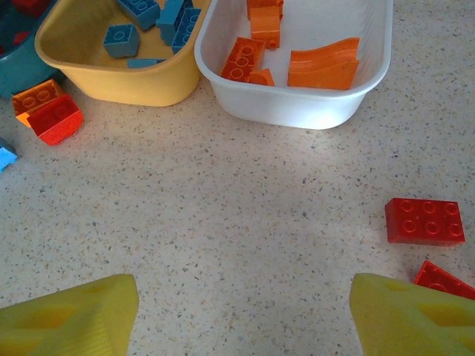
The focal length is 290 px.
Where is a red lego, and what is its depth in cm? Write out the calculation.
Location: (421, 222)
Edge pixels: (423, 244), (426, 200)
Apparent size = √((426 - 423)² + (244 - 200)²) = 44 px
Real size ≈ 3.3 cm
Depth = focal length · real size / apparent size = 290 · 3.3 / 44 = 21.8 cm
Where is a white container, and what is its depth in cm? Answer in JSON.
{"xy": [314, 24], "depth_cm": 33.9}
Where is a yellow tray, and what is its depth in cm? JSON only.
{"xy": [70, 36], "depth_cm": 31.4}
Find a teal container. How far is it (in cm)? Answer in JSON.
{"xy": [24, 70], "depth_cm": 29.5}
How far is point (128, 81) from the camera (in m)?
0.26
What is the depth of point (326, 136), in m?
0.28
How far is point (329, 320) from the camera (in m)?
0.21
